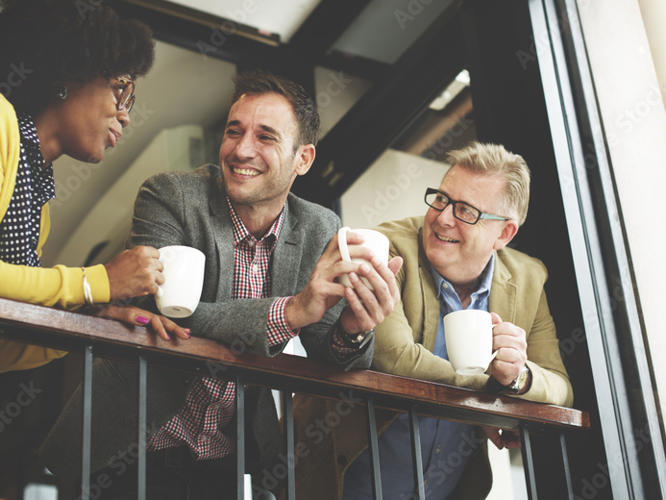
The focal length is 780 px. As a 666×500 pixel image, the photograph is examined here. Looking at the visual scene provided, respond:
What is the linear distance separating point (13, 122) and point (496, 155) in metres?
1.32

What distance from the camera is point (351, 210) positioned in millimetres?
3542

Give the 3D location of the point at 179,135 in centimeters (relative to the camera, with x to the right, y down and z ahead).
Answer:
(-77, -57, 392)

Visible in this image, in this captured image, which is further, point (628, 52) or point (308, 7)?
point (308, 7)

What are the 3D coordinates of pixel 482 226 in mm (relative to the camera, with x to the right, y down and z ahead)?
(421, -66, 2192)

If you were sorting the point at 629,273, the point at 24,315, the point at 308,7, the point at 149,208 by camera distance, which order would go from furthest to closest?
the point at 308,7 > the point at 629,273 > the point at 149,208 > the point at 24,315

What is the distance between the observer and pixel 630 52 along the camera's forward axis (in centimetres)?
232

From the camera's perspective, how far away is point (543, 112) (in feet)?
7.70

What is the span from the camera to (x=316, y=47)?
138 inches

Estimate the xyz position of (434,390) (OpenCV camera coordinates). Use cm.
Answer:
(22, 30, 169)

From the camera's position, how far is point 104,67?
1.86 metres

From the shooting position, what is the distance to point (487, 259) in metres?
2.20

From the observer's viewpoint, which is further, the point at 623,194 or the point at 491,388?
the point at 623,194

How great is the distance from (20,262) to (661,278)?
1621 mm

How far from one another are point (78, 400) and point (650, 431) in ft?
4.61

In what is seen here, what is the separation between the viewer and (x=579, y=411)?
193 cm

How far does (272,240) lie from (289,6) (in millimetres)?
1804

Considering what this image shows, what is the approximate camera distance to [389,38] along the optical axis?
3374 mm

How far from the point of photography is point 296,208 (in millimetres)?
2010

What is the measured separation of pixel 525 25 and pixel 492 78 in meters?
0.20

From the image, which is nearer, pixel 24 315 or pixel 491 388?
pixel 24 315

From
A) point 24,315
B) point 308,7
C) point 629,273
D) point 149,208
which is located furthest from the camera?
point 308,7

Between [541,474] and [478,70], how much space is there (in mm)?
1317
